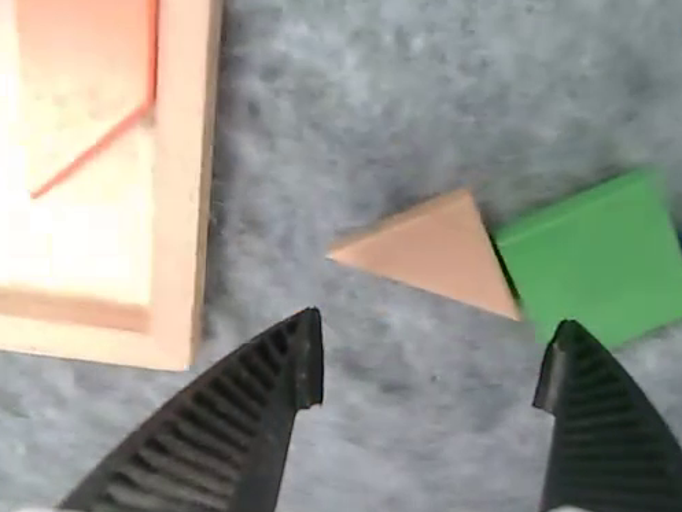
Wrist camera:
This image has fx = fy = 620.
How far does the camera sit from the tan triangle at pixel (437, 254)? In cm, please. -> 14 centimeters
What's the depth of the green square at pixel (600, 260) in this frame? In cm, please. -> 14 centimeters
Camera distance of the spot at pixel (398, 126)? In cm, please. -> 13 centimeters
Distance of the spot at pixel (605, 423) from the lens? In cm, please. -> 9 centimeters
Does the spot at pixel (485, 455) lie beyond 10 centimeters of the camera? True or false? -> True
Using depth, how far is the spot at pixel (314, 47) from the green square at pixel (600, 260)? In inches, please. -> 3 inches
